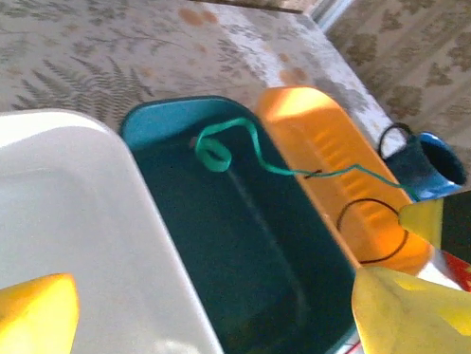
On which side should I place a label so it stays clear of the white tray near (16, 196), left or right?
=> Right.
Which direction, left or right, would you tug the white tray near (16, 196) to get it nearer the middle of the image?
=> Right.
